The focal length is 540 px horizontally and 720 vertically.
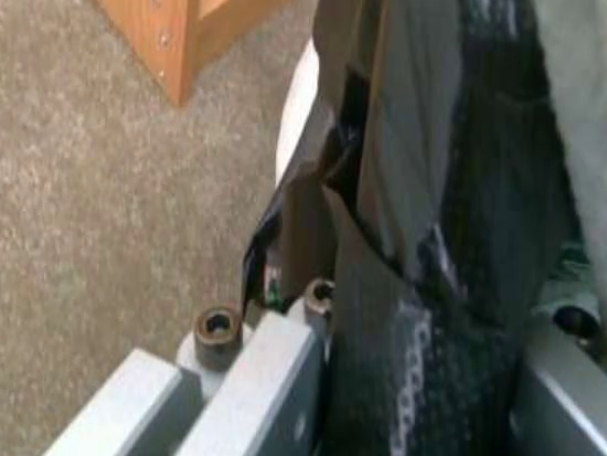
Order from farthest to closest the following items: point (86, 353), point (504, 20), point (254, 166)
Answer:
point (254, 166) > point (86, 353) > point (504, 20)

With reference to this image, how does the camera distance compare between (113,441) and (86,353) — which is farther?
(86,353)

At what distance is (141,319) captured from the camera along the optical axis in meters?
0.371

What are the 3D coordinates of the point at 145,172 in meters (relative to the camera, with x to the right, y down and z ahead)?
(-0.120, -0.032, 0.407)

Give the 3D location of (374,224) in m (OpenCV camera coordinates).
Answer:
(0.010, -0.001, 0.079)

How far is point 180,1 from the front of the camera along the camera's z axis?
14.28 inches

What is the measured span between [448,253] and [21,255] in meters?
0.357

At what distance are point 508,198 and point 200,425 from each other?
46mm

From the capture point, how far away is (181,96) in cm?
42.7

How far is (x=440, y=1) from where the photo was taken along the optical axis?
6.7 centimetres

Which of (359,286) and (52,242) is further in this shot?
(52,242)

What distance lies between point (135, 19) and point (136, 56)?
32mm

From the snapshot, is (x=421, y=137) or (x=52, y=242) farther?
(x=52, y=242)

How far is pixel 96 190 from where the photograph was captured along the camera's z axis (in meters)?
0.392

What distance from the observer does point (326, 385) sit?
0.295 feet

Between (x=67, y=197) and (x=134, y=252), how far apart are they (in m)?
0.056

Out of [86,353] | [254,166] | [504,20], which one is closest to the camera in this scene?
[504,20]

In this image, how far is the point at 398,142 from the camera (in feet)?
0.244

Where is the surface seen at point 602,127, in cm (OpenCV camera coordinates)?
(3.9, -1.0, 6.8)

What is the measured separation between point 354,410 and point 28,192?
35.9cm

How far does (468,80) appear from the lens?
6.6 centimetres

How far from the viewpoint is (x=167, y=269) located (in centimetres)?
38.8
